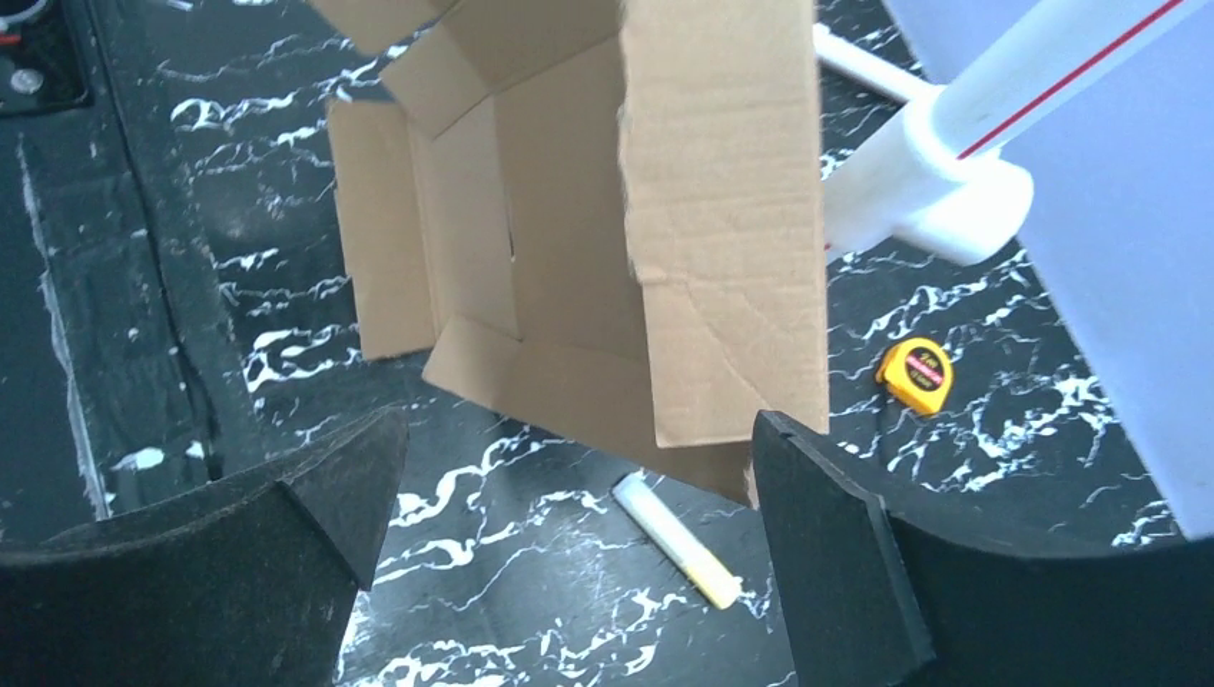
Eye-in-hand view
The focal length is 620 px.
Scanning this image right to left, as in Arabic, would you reach the yellow tape measure before or after the centre? before
To get the yellow tape measure more centred, should the arm rotate the camera a bit right? yes
